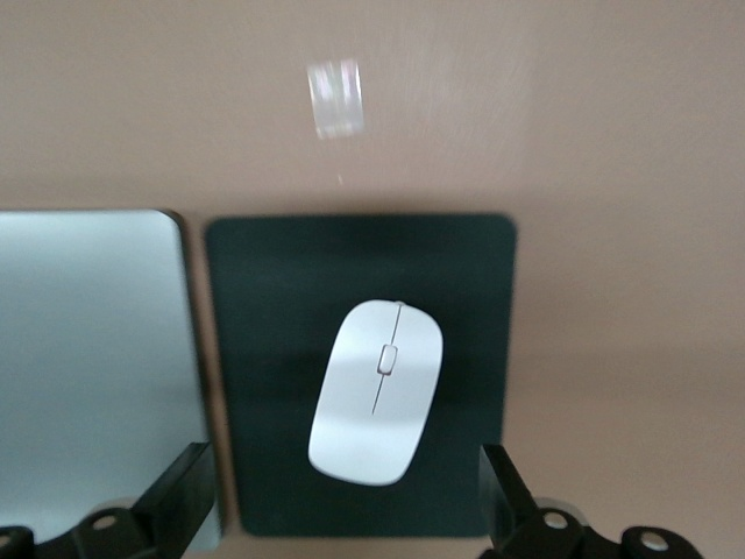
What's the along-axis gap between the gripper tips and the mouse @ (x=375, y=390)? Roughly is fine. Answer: approx. 3 in
